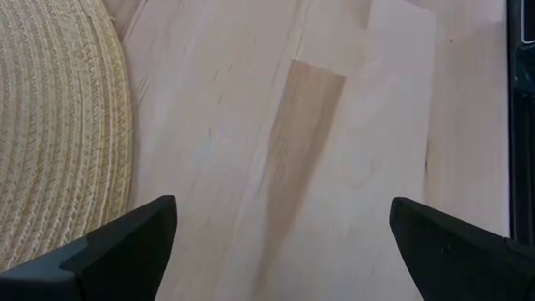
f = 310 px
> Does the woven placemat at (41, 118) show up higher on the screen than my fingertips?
yes
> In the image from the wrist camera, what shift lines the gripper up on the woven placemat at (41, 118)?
10.8cm left, 2.6cm up
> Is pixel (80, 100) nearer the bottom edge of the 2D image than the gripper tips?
no
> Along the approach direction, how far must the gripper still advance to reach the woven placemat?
3.8cm
